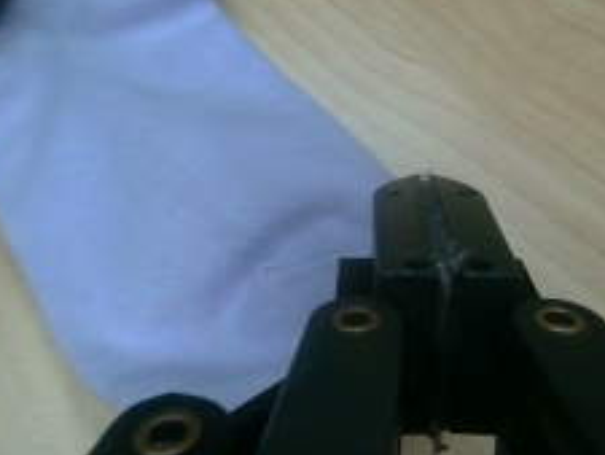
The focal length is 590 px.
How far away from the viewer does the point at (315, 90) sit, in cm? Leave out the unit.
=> 17.7
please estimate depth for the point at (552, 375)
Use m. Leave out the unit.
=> 0.062
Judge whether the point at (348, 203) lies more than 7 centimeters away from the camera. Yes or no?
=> yes
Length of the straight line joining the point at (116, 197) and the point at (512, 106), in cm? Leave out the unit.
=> 11.6
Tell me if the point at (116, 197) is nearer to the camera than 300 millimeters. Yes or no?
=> yes
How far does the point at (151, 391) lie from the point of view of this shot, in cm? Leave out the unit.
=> 13.7
